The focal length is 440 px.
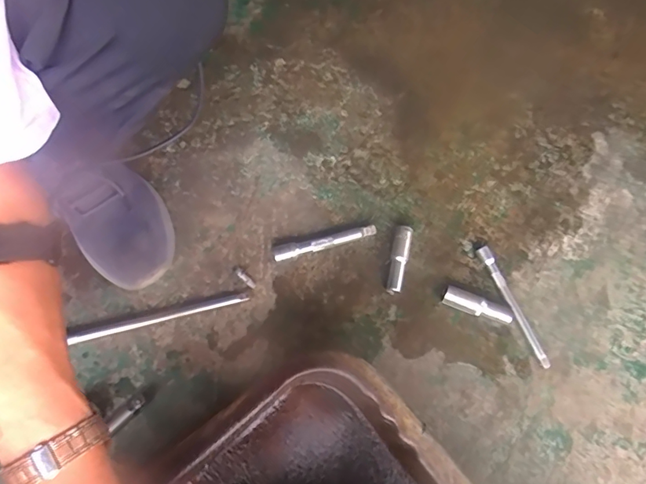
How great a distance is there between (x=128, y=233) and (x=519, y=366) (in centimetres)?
46.2

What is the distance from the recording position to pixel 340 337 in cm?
51.0

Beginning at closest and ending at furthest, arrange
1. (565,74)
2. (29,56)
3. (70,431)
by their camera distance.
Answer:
1. (29,56)
2. (70,431)
3. (565,74)

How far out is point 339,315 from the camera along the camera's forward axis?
514 mm

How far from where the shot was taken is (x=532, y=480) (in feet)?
1.541

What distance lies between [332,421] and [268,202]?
26.4cm

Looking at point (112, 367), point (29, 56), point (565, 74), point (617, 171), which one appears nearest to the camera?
point (29, 56)

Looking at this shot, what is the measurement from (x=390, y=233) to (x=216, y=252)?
0.212 meters

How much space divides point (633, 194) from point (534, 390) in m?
0.293

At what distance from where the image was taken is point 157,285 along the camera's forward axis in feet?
1.704

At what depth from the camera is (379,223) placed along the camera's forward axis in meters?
0.554

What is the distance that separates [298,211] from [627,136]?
0.461 metres

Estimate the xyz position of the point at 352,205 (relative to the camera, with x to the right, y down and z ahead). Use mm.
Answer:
(37, -46, 561)

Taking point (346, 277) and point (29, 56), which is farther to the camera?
point (346, 277)

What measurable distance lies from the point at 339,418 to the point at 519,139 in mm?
426

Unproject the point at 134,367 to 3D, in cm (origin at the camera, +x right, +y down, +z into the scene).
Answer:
(-20.9, 13.9, 49.1)

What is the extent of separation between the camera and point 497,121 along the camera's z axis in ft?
1.973

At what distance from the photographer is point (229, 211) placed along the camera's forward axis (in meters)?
0.549

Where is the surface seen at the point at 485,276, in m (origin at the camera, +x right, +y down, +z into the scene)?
(0.194, 0.041, 0.532)

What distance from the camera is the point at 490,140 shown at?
1.936 ft

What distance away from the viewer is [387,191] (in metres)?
0.567

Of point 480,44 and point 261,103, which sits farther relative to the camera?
point 480,44

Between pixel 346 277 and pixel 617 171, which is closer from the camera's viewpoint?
pixel 346 277
